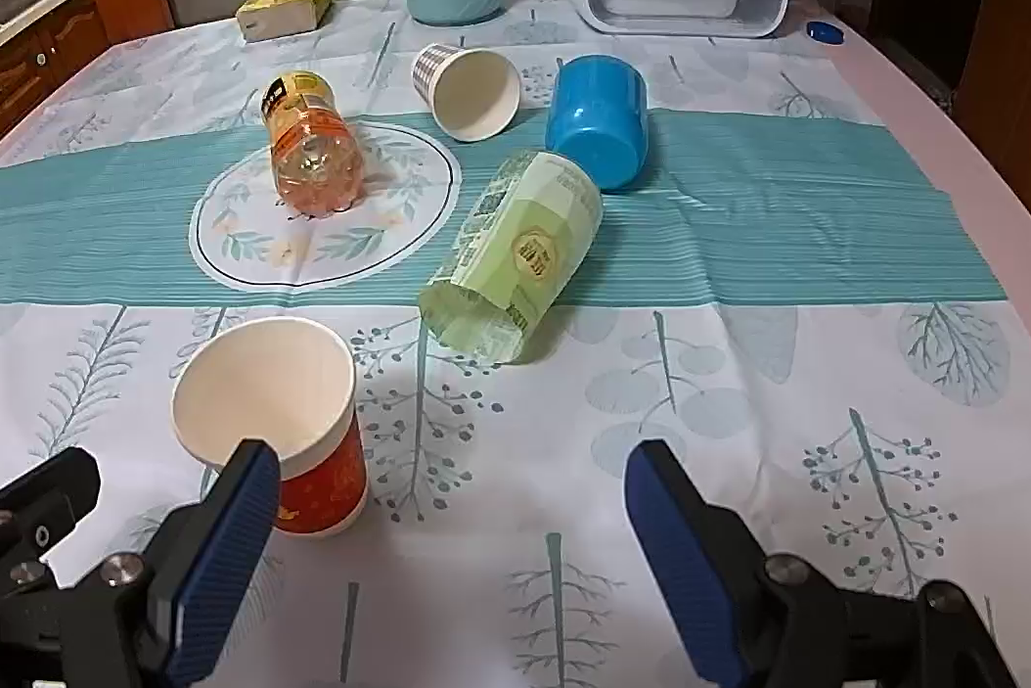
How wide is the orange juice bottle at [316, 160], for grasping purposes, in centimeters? 5.4 centimeters
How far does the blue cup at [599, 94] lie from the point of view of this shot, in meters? 0.381 meters
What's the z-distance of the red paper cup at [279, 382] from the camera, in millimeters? 223 millimeters
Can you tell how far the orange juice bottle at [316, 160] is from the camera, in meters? 0.376 meters
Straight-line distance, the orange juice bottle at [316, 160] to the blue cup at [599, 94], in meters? 0.193 meters
